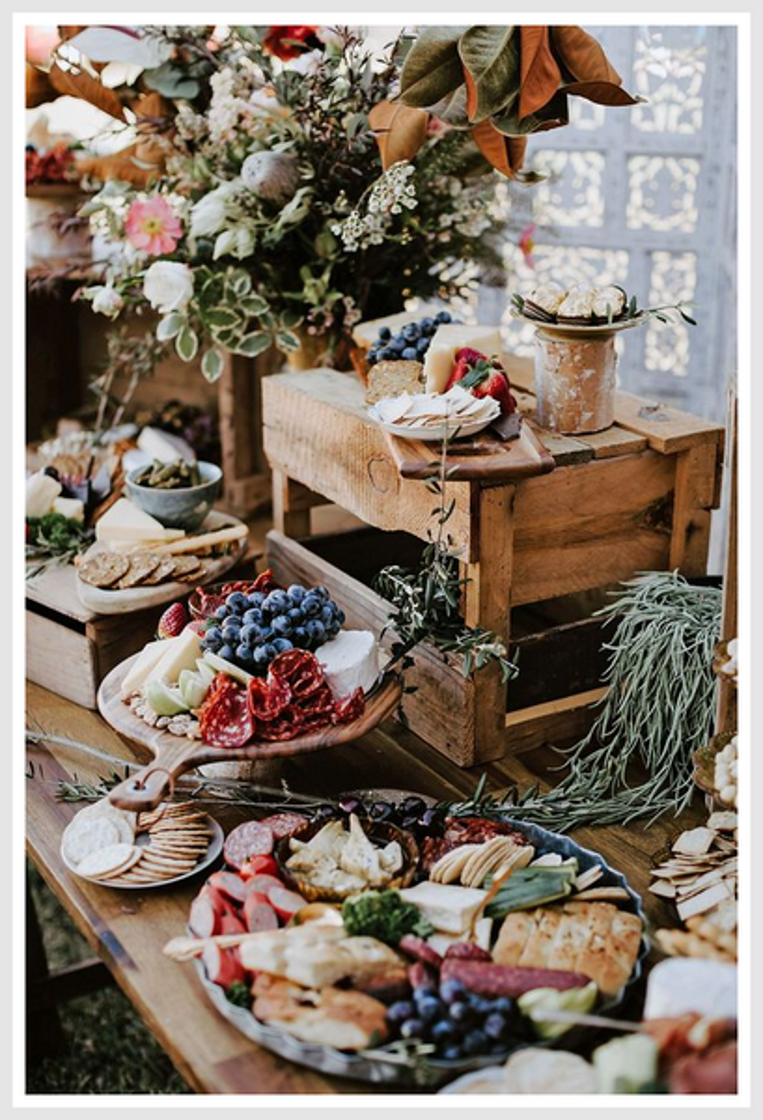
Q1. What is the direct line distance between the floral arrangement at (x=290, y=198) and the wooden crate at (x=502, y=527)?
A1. About 60cm, straight-line.

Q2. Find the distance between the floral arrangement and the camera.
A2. Approximately 244cm.

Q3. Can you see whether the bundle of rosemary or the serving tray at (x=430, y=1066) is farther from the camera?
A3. That would be the bundle of rosemary.

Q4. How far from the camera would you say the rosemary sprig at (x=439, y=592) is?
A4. I'd say 204cm.

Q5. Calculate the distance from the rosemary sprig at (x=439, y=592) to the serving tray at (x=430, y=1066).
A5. That's roughly 55cm.

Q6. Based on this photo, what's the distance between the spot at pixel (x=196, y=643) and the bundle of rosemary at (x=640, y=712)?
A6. Roughly 46cm.

